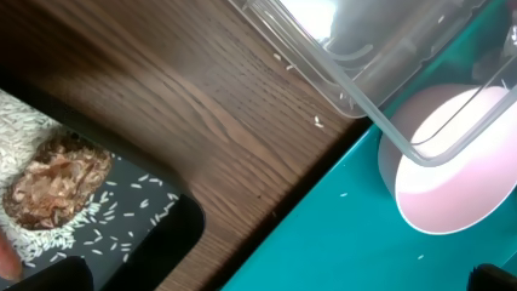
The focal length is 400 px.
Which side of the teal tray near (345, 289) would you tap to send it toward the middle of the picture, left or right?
Right

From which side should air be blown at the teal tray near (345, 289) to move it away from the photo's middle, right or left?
Left

